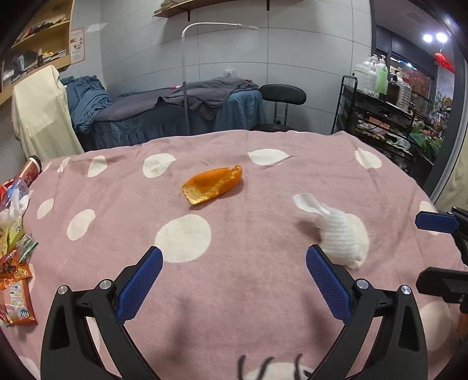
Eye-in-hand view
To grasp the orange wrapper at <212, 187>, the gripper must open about 4 cm.
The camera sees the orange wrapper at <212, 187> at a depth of 23 cm.
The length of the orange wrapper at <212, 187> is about 8 cm.
